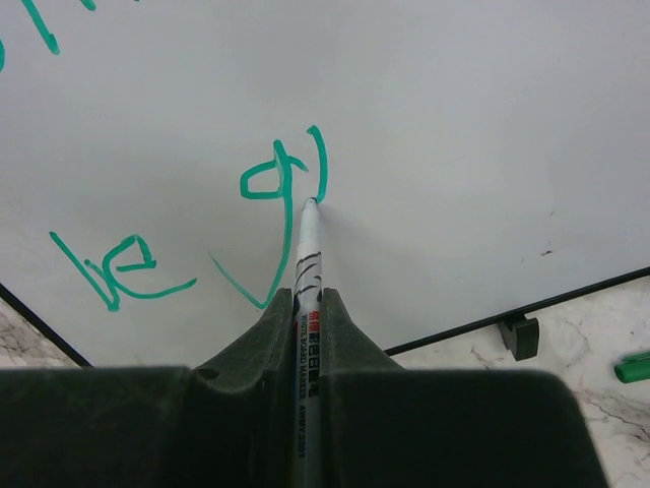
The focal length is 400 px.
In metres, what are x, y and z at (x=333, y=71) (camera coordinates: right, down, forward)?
(0.002, -0.066, 0.151)

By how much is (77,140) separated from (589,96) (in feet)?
0.69

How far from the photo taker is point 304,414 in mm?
96

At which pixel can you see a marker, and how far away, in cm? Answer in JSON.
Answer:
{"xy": [308, 249], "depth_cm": 15.3}

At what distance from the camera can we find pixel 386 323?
0.23 meters

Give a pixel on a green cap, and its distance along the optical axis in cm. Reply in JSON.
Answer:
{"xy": [632, 366], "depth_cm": 23.4}

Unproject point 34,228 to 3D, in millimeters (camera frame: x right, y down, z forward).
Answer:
(-133, -8, 178)

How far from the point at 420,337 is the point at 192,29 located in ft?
0.63

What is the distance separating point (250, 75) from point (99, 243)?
10.6cm

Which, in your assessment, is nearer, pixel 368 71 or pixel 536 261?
pixel 368 71

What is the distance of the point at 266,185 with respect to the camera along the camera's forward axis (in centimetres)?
17.5

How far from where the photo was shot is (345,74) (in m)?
0.15

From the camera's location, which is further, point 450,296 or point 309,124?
point 450,296

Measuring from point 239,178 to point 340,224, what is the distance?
2.02 inches

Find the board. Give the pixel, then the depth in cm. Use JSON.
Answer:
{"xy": [467, 113], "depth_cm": 16.4}

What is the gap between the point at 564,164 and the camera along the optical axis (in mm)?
181

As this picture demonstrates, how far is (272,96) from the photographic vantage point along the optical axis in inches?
6.07

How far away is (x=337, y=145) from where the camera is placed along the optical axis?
16.8 cm

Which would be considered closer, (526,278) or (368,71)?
(368,71)

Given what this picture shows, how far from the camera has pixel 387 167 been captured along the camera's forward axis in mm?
175
